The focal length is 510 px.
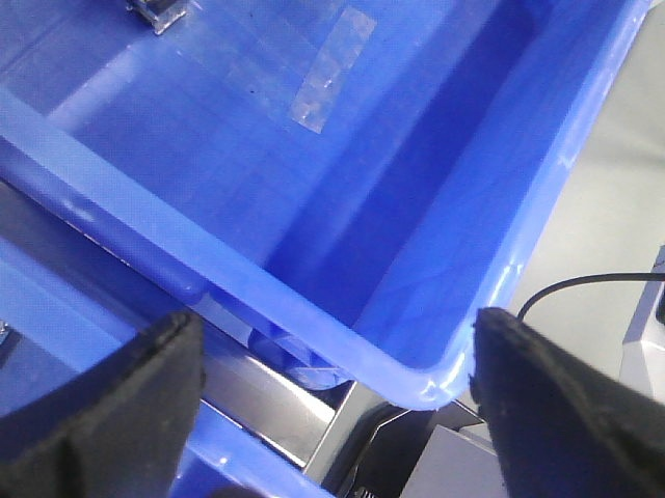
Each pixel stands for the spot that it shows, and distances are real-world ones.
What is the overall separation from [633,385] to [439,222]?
0.265 metres

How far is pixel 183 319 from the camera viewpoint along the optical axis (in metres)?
0.109

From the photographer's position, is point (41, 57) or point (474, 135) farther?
point (474, 135)

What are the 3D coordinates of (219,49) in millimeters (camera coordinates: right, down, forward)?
(-94, -149, 427)

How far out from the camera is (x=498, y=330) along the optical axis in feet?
0.351

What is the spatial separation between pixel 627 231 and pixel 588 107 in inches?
51.77

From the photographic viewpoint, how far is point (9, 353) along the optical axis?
0.319 meters

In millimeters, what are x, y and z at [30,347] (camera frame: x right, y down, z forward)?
(-189, 74, 323)

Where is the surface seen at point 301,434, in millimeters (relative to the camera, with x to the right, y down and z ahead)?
(-21, 136, 339)

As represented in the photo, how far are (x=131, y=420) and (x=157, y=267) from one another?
0.140m

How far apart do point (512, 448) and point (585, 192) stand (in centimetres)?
149.9

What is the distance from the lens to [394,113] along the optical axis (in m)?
0.451

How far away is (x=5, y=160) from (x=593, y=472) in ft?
0.736

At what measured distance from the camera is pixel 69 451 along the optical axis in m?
0.068

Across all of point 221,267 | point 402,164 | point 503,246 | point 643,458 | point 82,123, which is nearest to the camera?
point 643,458

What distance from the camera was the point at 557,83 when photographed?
33.7 centimetres

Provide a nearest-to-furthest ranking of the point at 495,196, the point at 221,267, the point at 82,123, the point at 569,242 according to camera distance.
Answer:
the point at 221,267, the point at 495,196, the point at 82,123, the point at 569,242

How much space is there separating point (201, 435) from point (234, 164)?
0.814 feet

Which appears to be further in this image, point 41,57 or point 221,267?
point 41,57

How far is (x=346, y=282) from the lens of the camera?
0.391 m

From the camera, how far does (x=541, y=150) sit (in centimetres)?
27.5

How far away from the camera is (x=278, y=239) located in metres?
0.390
